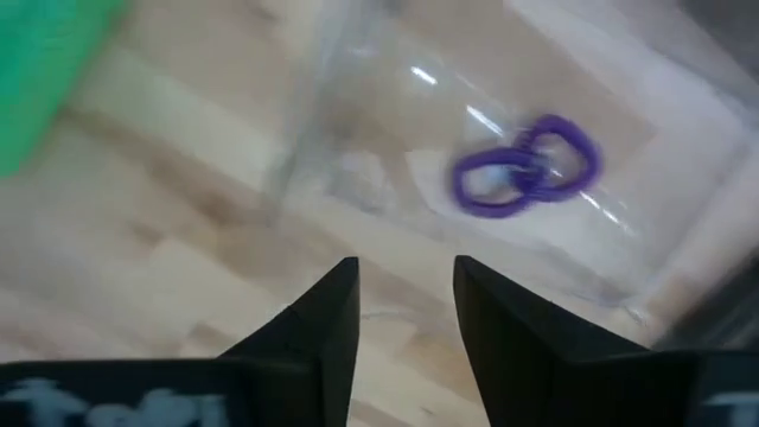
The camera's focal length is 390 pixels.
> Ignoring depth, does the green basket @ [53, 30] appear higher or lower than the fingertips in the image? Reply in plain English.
The green basket @ [53, 30] is higher in the image.
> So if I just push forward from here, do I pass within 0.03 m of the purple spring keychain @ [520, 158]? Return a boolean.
False
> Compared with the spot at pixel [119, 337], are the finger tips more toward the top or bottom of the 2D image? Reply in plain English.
The finger tips are closer to the top edge than the spot at pixel [119, 337].
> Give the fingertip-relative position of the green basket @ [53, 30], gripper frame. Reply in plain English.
The green basket @ [53, 30] is 0.137 m to the left, 0.069 m up and 0.068 m forward.
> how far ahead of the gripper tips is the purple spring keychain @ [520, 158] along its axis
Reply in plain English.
About 0.115 m.
